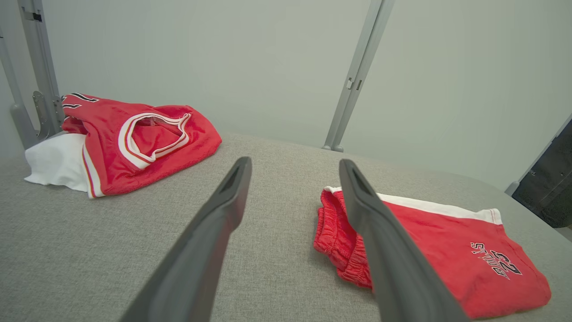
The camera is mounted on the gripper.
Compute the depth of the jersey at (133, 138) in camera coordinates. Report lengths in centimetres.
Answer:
32.0cm
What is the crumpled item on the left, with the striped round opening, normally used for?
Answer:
Wearing, as sportswear
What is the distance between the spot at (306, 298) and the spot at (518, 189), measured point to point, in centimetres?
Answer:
134.8cm
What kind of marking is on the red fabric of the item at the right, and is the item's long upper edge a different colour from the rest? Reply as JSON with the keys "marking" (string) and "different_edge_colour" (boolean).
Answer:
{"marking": "printed lettering or logo", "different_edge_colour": true}
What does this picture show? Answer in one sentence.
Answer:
Two red and white pieces of sports clothing lie on a grey surface in front of a pale wall with metal posts, with a gripper's two fingers in the foreground.
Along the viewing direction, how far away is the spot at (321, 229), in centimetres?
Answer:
24.8cm
